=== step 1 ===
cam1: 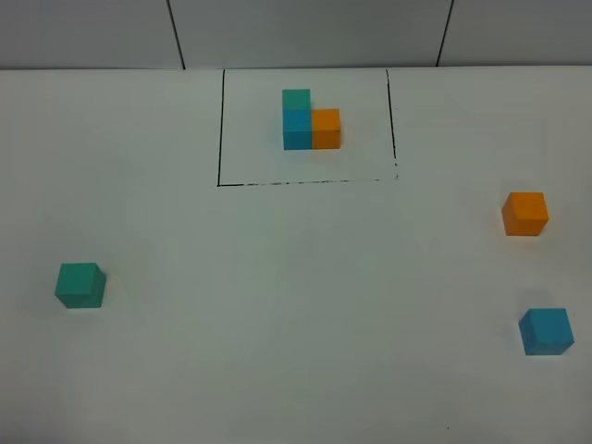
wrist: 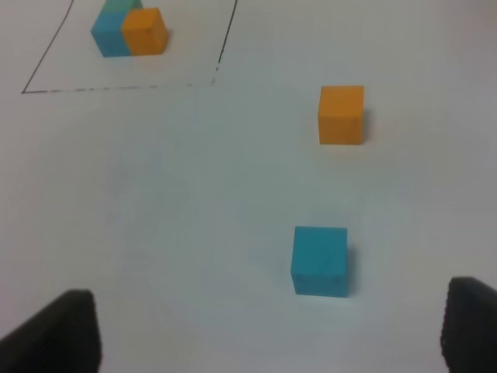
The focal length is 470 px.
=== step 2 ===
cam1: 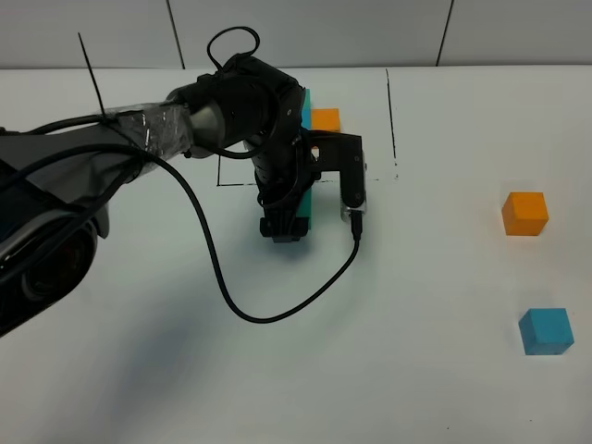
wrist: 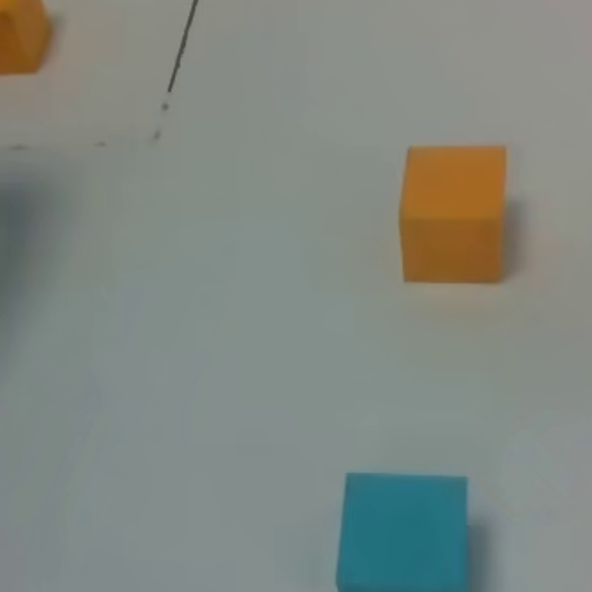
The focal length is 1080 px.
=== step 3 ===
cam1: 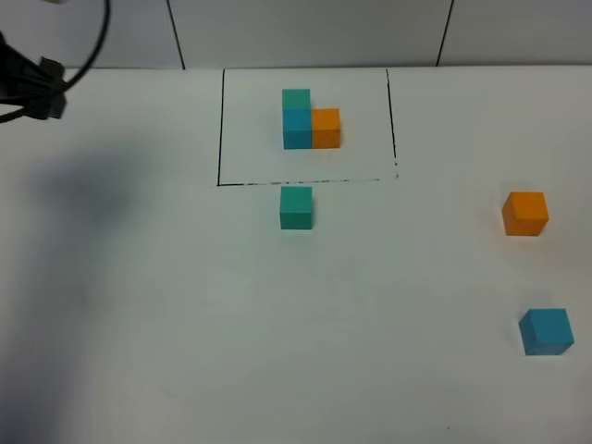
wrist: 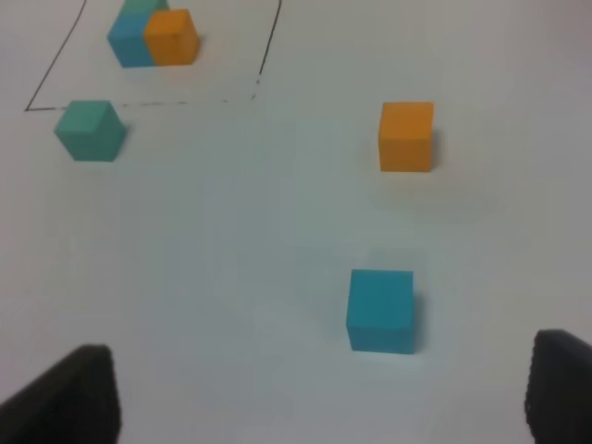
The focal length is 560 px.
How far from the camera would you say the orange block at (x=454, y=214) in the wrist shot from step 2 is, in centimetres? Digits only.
43.3

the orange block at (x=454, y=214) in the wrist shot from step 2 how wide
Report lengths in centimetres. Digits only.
4.1

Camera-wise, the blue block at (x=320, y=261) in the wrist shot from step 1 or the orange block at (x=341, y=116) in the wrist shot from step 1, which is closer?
blue block

